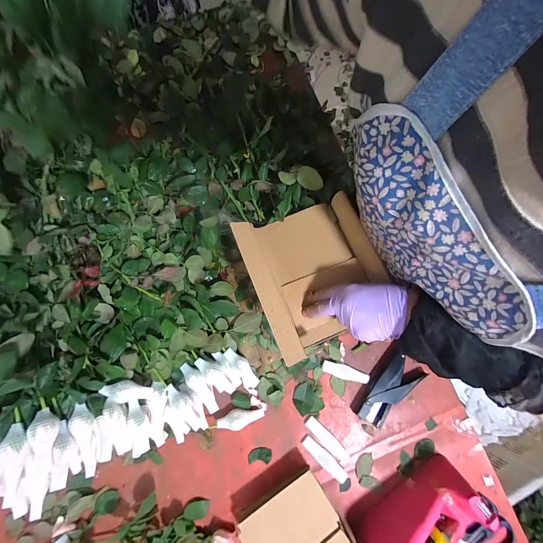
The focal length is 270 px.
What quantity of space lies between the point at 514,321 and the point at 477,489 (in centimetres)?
44.8

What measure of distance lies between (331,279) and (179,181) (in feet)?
1.16

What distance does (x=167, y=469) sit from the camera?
492 mm

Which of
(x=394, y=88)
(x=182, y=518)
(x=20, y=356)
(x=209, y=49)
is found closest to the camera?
(x=394, y=88)

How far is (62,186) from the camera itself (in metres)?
0.46

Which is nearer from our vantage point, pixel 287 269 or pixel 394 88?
pixel 394 88

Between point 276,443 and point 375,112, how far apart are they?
0.54 m

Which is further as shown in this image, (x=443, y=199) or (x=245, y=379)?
(x=245, y=379)

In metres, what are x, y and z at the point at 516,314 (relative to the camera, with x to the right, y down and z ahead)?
(0.199, 0.034, 0.223)

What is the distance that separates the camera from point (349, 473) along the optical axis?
49.0 centimetres

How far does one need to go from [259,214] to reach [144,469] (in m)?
0.51

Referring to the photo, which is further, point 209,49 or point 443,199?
point 209,49

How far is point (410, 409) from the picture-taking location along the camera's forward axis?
521mm

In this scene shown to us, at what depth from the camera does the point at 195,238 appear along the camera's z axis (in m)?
0.57

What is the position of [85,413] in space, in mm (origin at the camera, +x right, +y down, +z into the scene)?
(-289, 220, 431)

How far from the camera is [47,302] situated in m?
0.47

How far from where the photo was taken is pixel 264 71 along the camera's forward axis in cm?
68.1

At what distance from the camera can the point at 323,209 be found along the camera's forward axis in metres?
0.47

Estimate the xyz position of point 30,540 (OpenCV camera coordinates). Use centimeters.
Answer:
(-41.0, 45.8, 47.6)

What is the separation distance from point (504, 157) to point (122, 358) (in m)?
0.52

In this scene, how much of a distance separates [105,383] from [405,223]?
18.71 inches

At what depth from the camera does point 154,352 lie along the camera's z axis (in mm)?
470

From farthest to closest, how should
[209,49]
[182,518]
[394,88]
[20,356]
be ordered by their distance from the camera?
[209,49] > [182,518] > [20,356] > [394,88]
